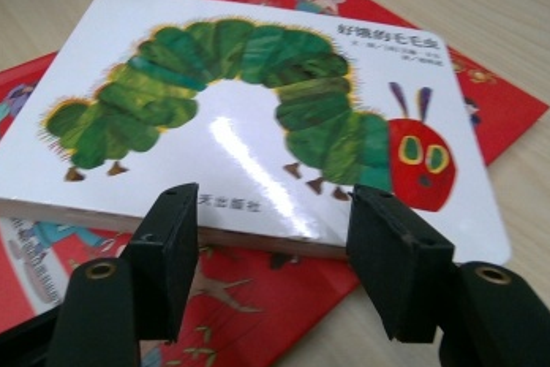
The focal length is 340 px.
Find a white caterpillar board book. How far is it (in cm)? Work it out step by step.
Location: (275, 105)
Endpoints: (30, 97), (478, 156)
Size in pixels = sqrt((478 - 30)^2 + (156 - 97)^2) = 452 px
Actual size ≈ 17.7 cm
Depth = focal length * actual size / size in pixels = 340 * 17.7 / 452 = 13.3 cm
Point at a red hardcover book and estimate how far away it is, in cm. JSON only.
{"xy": [504, 109], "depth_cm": 16.5}
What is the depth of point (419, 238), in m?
0.067
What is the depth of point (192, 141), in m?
0.127
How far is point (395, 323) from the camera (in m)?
0.071
